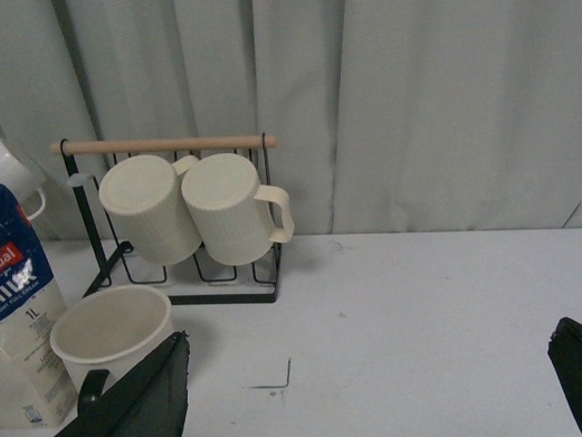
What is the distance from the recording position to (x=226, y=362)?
439mm

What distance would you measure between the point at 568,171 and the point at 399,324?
314 mm

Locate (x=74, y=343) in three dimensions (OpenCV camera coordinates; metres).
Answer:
(-0.180, 0.105, 0.375)

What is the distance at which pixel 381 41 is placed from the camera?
46.6cm

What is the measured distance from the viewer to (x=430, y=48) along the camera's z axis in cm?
47.4

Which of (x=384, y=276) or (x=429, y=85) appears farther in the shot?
(x=384, y=276)

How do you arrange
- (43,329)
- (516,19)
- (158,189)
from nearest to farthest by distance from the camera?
(43,329)
(158,189)
(516,19)

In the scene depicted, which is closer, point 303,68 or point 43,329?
point 43,329

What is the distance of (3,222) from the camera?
0.33 meters

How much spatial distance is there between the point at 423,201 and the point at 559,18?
0.847 feet

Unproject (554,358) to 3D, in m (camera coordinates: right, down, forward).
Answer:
(0.059, 0.031, 0.095)

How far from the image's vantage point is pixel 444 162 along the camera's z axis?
0.56 m

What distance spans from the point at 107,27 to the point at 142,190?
0.19 meters

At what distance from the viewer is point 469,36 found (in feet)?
1.54

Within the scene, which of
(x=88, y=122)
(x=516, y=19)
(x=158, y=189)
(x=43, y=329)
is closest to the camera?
(x=43, y=329)

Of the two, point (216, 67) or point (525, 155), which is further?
point (525, 155)

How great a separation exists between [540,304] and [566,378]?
0.47 m

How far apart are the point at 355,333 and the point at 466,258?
0.695 feet

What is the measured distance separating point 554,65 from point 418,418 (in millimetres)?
405

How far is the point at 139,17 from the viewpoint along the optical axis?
464mm

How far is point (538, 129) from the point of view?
1.732 ft

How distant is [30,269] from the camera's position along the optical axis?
34.9cm

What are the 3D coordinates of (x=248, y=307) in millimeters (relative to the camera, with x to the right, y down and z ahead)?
(-49, 103, 513)
